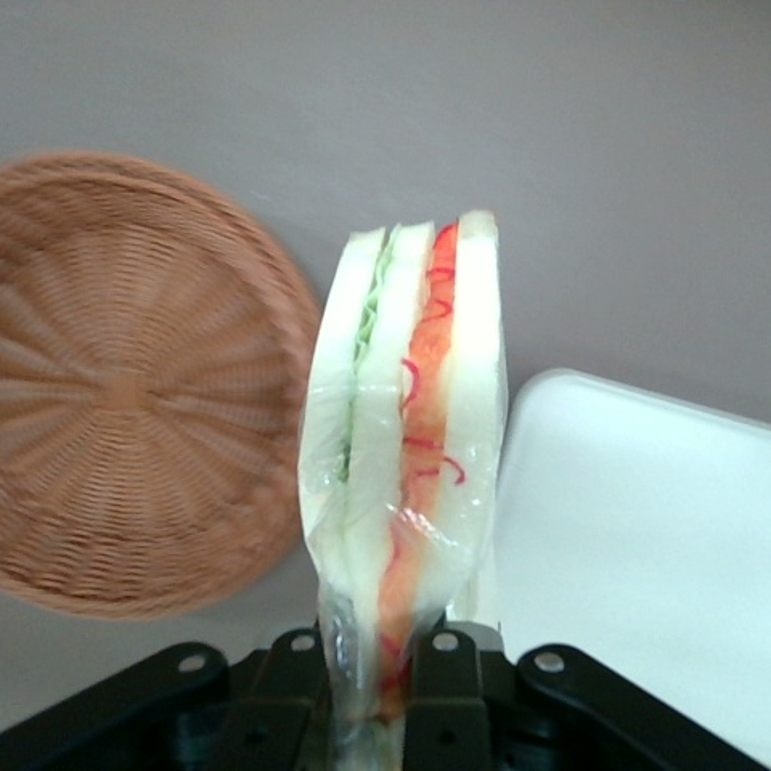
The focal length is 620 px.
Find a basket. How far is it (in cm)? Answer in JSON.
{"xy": [119, 328], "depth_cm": 41.4}
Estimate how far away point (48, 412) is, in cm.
42.2
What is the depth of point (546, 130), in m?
0.418
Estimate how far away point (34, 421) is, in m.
0.423
